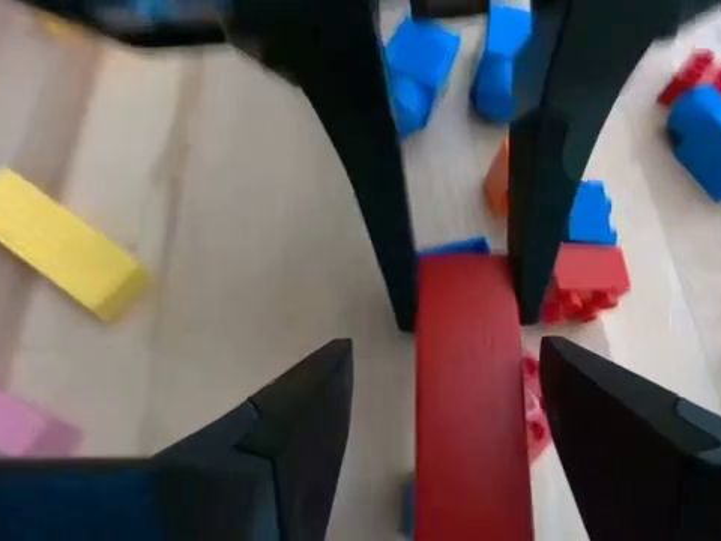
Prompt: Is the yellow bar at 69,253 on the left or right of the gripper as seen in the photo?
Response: Left, as far as I can tell.

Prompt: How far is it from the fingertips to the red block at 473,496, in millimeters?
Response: Estimated at 29 mm.

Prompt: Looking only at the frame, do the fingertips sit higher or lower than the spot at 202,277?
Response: In the frame, the fingertips appear lower than the spot at 202,277.

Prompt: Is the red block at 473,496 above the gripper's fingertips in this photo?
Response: No.

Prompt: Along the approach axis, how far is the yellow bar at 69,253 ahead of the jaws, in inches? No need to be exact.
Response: 3 in in the pointing direction.

